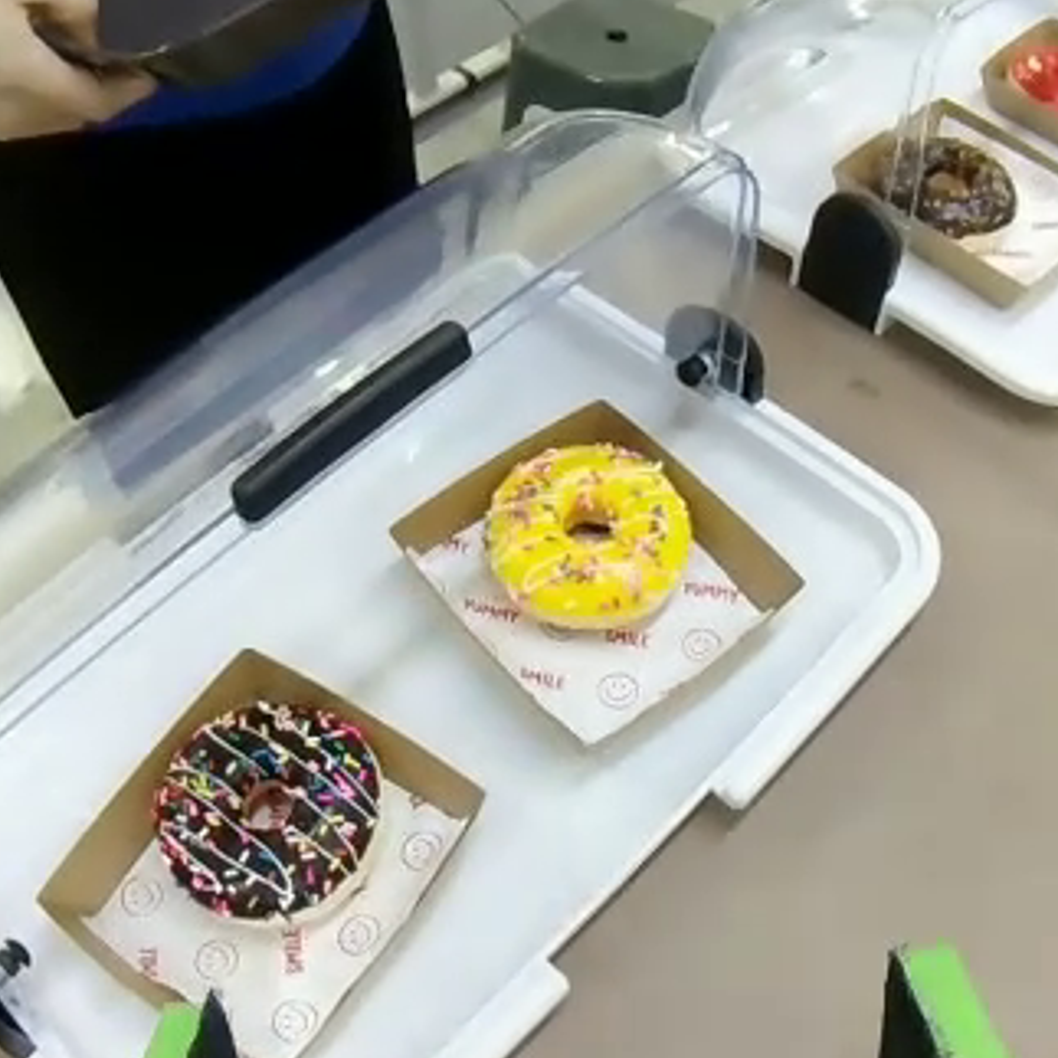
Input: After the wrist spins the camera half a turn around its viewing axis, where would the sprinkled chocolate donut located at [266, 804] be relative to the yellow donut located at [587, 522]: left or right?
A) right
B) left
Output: A)
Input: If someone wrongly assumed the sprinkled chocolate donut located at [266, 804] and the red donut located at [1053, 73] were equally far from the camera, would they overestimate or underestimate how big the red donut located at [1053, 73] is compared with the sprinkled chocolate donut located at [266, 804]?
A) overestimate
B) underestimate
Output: B)
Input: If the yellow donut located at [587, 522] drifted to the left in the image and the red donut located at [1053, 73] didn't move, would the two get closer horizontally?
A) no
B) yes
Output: A)
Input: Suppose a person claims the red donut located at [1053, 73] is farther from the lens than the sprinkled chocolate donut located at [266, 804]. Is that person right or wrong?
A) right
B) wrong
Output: A)
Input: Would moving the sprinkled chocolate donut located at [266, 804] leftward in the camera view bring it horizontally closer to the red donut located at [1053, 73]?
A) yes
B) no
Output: B)
